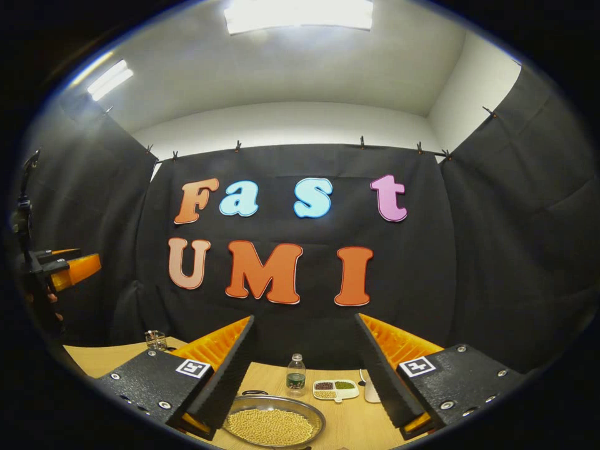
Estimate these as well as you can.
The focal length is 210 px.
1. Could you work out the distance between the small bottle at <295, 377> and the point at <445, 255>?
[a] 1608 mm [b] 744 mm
[b]
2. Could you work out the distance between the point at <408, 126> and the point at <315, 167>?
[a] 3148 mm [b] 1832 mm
[b]
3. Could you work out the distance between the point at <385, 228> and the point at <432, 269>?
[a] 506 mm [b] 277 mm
[b]
